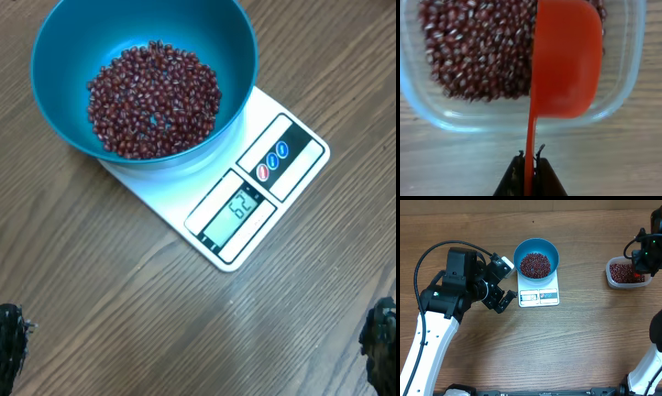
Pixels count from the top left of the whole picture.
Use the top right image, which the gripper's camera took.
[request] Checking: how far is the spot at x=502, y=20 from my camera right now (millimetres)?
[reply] Close to 167 mm.
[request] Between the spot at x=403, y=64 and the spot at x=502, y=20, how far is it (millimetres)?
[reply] They're about 111 mm apart.
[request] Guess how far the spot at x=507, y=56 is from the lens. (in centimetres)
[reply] It's about 17.6 cm away.
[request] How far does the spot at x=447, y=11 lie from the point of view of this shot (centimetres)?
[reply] It's 16.1 cm away.
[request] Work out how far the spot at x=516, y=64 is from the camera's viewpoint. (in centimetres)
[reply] Roughly 17.9 cm.
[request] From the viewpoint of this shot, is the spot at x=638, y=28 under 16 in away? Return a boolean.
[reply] true
